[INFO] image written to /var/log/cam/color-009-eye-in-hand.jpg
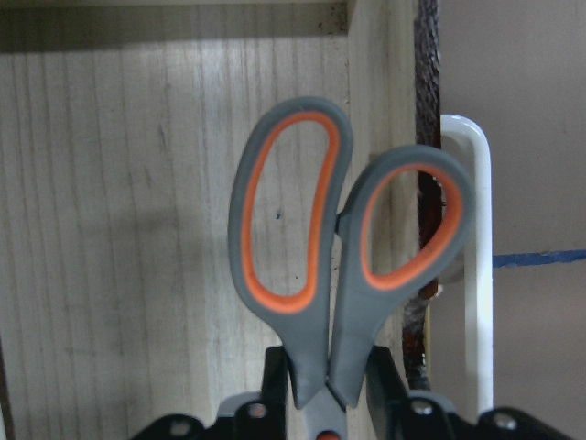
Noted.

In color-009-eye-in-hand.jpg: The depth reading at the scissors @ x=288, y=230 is 21.5 cm.
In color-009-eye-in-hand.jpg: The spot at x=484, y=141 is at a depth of 18.0 cm.
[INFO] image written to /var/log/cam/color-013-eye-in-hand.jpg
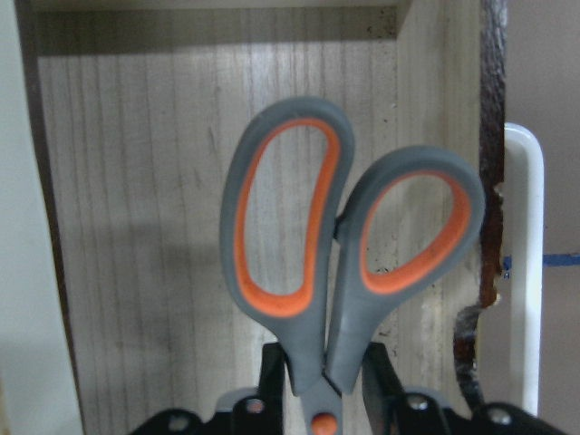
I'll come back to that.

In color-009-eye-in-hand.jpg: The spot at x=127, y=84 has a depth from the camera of 20.4 cm.
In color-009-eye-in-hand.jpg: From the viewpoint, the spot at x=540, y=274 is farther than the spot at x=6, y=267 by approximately 12.9 cm.
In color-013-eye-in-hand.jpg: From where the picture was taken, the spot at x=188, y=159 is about 21.0 cm away.
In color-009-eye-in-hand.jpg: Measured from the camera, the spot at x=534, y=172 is 33.1 cm away.
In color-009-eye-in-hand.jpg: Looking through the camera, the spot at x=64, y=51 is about 20.0 cm away.
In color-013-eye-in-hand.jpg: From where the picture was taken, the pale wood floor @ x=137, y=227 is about 21.3 cm away.
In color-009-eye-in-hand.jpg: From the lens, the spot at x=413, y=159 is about 13.3 cm away.
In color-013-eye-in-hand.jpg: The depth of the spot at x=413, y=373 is 19.8 cm.
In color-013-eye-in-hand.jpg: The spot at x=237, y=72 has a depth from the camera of 20.5 cm.
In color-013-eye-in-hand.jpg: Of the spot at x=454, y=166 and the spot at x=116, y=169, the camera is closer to the spot at x=454, y=166.
